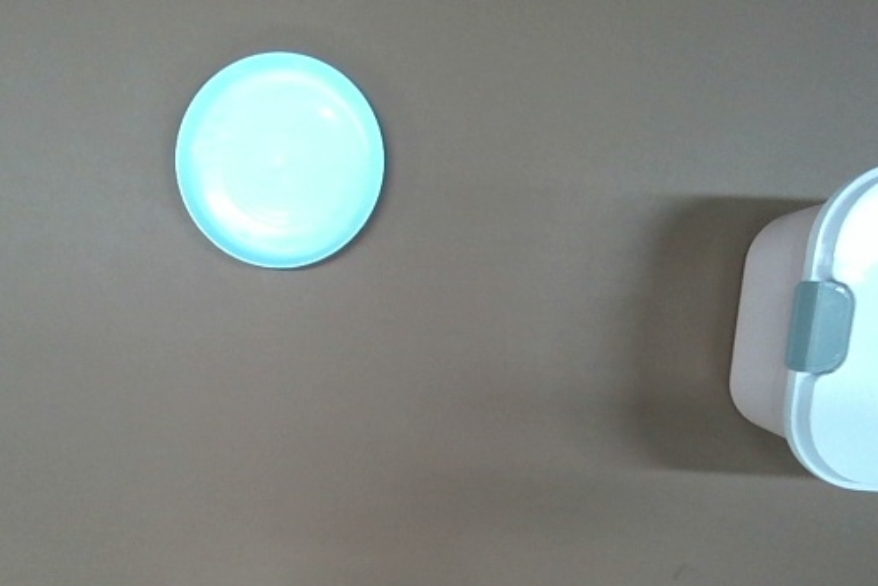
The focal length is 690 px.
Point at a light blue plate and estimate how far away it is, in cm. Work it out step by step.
Pixel: (280, 144)
Opposite edges: (232, 255), (327, 65)
Span in pixels = sqrt((327 - 232)^2 + (255 - 65)^2) = 212 px
True span ≈ 18.5 cm
Depth = focal length * true span / span in pixels = 690 * 18.5 / 212 = 60.2 cm
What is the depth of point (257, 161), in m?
0.61
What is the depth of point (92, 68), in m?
0.61
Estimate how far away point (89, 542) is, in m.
0.68
